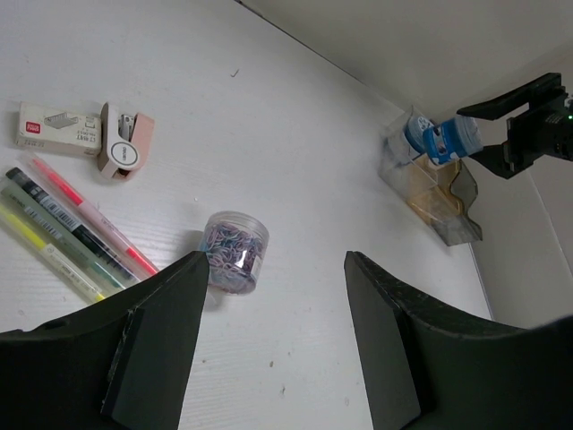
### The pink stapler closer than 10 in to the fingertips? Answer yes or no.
Yes.

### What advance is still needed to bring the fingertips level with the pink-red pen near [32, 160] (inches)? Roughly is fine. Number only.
4

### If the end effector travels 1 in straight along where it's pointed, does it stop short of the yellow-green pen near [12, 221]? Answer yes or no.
Yes.

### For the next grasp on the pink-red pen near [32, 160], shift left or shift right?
left

